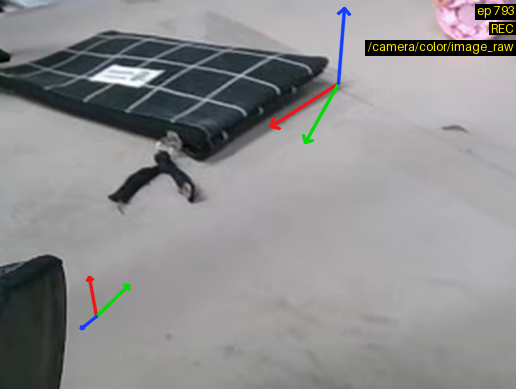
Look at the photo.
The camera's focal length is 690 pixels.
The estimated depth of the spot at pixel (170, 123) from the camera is 38.8 cm.
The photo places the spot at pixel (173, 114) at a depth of 39.6 cm.
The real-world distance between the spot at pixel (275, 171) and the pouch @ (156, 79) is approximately 12.2 cm.
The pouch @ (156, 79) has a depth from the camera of 44.4 cm.
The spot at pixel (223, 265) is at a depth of 29.9 cm.
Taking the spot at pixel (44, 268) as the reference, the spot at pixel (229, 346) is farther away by 16.3 cm.
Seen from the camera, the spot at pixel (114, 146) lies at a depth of 40.7 cm.
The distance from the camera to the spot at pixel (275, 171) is 36.9 cm.
